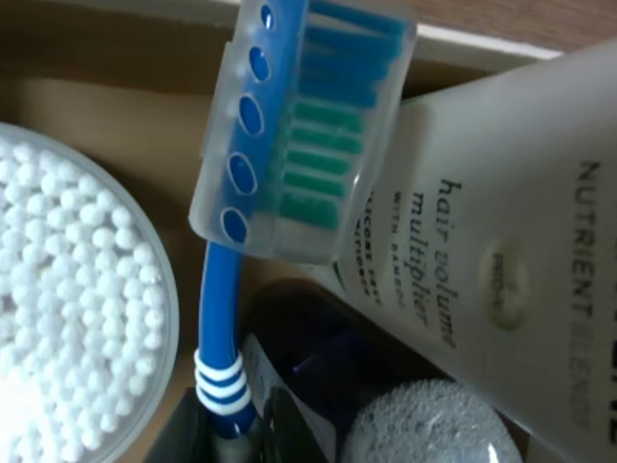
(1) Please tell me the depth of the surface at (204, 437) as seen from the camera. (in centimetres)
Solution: That's 7.9 cm.
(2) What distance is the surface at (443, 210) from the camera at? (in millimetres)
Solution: That's 80 mm.
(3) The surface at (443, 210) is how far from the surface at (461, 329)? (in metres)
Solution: It's about 0.018 m.
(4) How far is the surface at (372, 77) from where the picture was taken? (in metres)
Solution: Close to 0.076 m.
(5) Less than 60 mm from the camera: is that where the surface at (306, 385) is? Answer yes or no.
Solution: no
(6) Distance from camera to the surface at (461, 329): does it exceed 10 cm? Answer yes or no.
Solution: no
